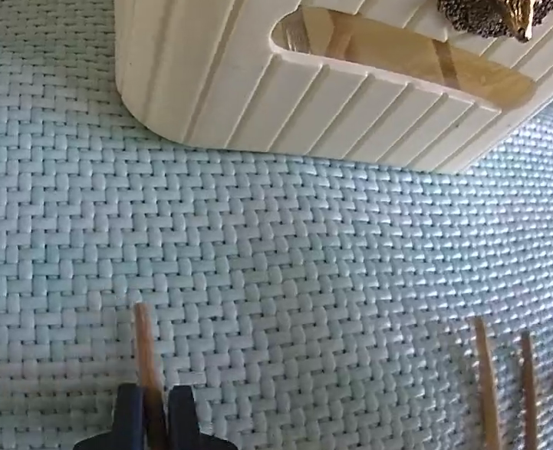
How far back from the lens is point (511, 352)? Use a full sentence.
Point (511, 352) appears at a camera distance of 17.8 cm.

Is point (449, 257) less than 8 cm out from the lens? True or false?
false

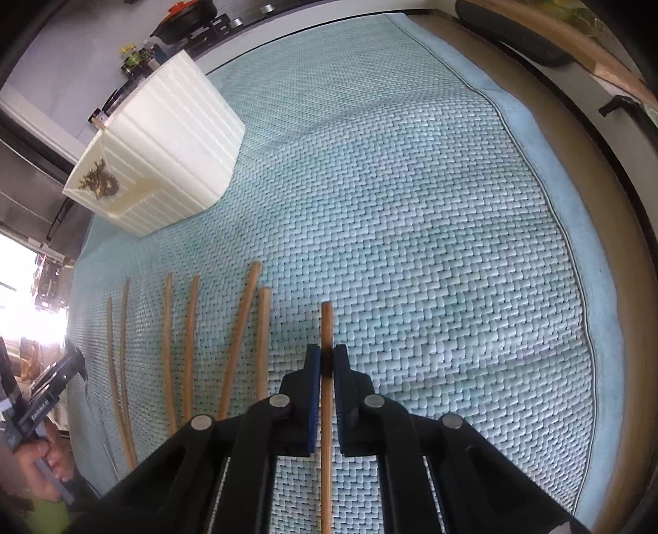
How far back from the lens is point (119, 374)? Use a full sentence.
Point (119, 374) appears at a camera distance of 20.0 cm.

Is point (259, 311) less than 10 cm out from the lens? True or false?
false

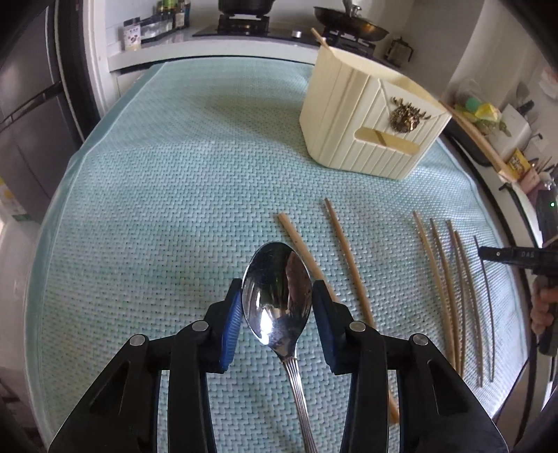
How far back from the lens is point (307, 288)? Use a full sentence.
Point (307, 288) appears at a camera distance of 11.2 cm.

Is point (372, 246) less than 9 cm out from the lens? True or false?
false

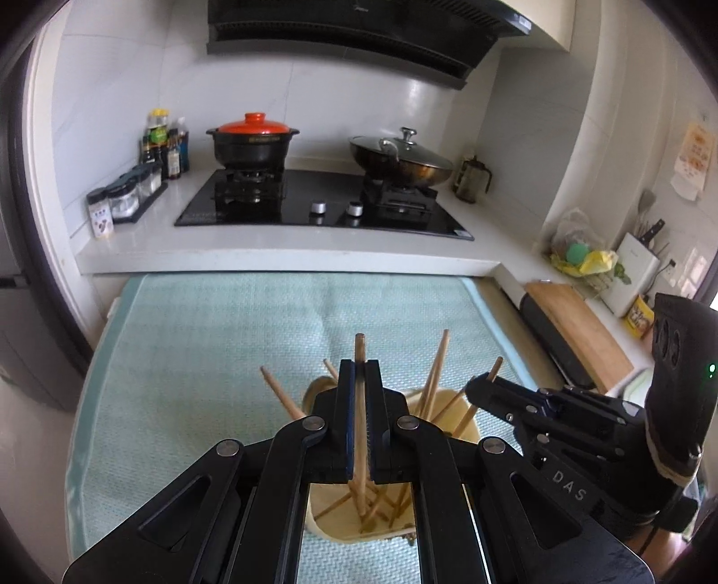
How far back from the lens is point (512, 391)? Use a full sentence.
Point (512, 391) appears at a camera distance of 14.4 cm.

Is point (332, 273) less than 40 cm out from the lens? True or false?
false

